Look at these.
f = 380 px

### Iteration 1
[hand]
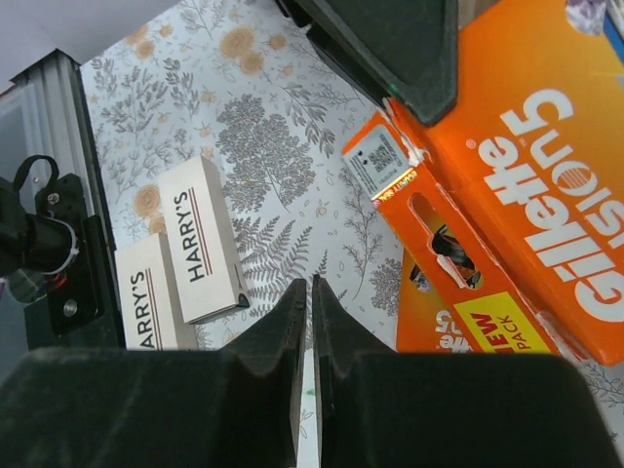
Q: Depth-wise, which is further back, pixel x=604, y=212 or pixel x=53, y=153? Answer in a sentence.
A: Seen from the camera, of pixel x=604, y=212 and pixel x=53, y=153 the further one is pixel x=53, y=153.

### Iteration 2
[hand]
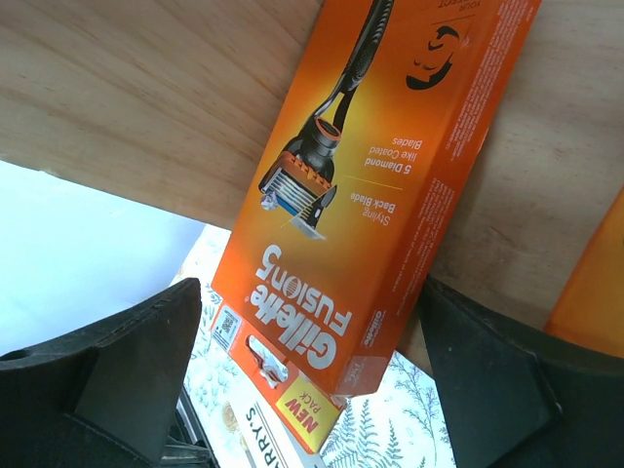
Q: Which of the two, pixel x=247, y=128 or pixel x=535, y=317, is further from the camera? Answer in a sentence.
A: Comparing how far pixel x=247, y=128 and pixel x=535, y=317 are from the camera, the farther is pixel x=247, y=128.
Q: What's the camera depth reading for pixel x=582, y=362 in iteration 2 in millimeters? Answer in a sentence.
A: In camera coordinates, pixel x=582, y=362 in iteration 2 has a depth of 69 millimeters.
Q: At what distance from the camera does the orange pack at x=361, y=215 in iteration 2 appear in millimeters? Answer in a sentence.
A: The orange pack at x=361, y=215 in iteration 2 is at a depth of 141 millimeters.

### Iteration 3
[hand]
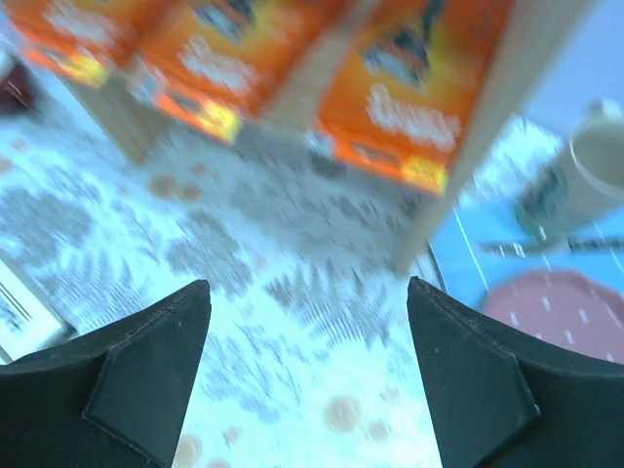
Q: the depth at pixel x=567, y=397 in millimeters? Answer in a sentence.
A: Seen from the camera, pixel x=567, y=397 lies at a depth of 56 millimeters.
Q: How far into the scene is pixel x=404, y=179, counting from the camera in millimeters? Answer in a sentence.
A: Pixel x=404, y=179 has a depth from the camera of 254 millimeters.
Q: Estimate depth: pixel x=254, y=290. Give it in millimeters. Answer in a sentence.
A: Pixel x=254, y=290 sits 461 millimeters from the camera.

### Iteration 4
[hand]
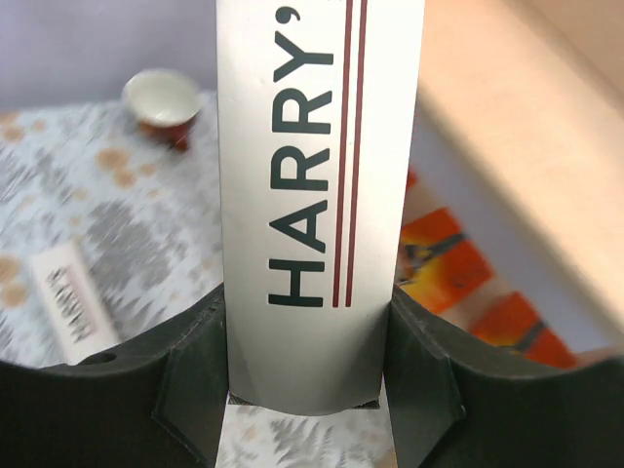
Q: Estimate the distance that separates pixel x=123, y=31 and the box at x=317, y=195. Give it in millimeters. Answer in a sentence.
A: Going straight from pixel x=123, y=31 to the box at x=317, y=195 covers 655 millimeters.
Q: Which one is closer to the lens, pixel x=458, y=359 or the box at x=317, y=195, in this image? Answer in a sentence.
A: Looking at pixel x=458, y=359 and the box at x=317, y=195, what sits nearer the lens is pixel x=458, y=359.
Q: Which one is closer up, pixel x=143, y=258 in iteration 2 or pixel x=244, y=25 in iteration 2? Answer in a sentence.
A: Comparing pixel x=143, y=258 in iteration 2 and pixel x=244, y=25 in iteration 2, the smaller distance from the camera belongs to pixel x=244, y=25 in iteration 2.
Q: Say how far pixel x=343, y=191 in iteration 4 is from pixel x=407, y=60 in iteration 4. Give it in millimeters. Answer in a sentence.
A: The straight-line distance between pixel x=343, y=191 in iteration 4 and pixel x=407, y=60 in iteration 4 is 37 millimeters.
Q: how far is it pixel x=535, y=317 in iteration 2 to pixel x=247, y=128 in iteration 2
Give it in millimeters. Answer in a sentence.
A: The Euclidean distance from pixel x=535, y=317 in iteration 2 to pixel x=247, y=128 in iteration 2 measures 154 millimeters.
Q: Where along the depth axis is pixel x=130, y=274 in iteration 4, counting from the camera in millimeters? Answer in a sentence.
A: The depth at pixel x=130, y=274 in iteration 4 is 540 millimeters.
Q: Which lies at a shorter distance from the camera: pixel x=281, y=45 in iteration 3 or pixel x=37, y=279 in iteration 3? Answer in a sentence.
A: When pixel x=281, y=45 in iteration 3 and pixel x=37, y=279 in iteration 3 are compared by distance to the camera, the closer is pixel x=281, y=45 in iteration 3.
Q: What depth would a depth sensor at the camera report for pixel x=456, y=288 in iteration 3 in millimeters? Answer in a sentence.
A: Relative to the camera, pixel x=456, y=288 in iteration 3 sits at a depth of 449 millimeters.
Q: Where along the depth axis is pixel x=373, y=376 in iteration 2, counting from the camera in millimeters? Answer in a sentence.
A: The distance between the lens and pixel x=373, y=376 in iteration 2 is 142 millimeters.
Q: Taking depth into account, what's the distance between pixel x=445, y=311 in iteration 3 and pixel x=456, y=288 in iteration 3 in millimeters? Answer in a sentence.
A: Taking depth into account, pixel x=445, y=311 in iteration 3 and pixel x=456, y=288 in iteration 3 are 368 millimeters apart.
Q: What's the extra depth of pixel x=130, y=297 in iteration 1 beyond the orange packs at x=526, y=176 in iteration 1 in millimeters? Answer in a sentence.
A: The additional distance from the camera to pixel x=130, y=297 in iteration 1, beyond the orange packs at x=526, y=176 in iteration 1, is 277 millimeters.
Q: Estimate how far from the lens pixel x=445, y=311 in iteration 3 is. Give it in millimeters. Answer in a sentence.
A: In camera coordinates, pixel x=445, y=311 in iteration 3 has a depth of 107 millimeters.
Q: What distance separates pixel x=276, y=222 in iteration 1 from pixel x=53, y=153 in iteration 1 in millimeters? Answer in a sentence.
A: The estimated distance from pixel x=53, y=153 in iteration 1 to pixel x=276, y=222 in iteration 1 is 362 millimeters.
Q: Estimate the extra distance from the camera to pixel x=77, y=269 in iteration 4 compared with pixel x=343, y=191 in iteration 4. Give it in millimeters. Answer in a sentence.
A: Pixel x=77, y=269 in iteration 4 is farther from the camera than pixel x=343, y=191 in iteration 4 by 383 millimeters.
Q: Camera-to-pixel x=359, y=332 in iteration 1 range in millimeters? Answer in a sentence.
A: Along the camera's viewing axis, pixel x=359, y=332 in iteration 1 is 91 millimeters out.
